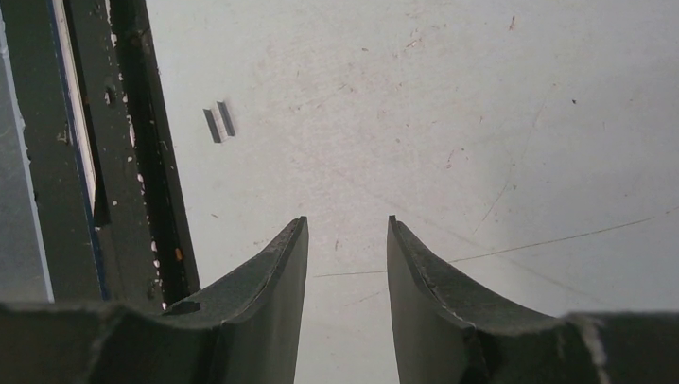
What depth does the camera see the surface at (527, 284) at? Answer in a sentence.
The range from the camera to the surface at (527, 284) is 0.222 m.

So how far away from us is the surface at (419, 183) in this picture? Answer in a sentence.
Relative to the camera, the surface at (419, 183) sits at a depth of 0.240 m.

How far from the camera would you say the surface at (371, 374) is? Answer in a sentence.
The image puts the surface at (371, 374) at a depth of 0.259 m.

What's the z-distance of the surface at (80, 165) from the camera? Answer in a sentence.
The surface at (80, 165) has a depth from the camera of 0.336 m.

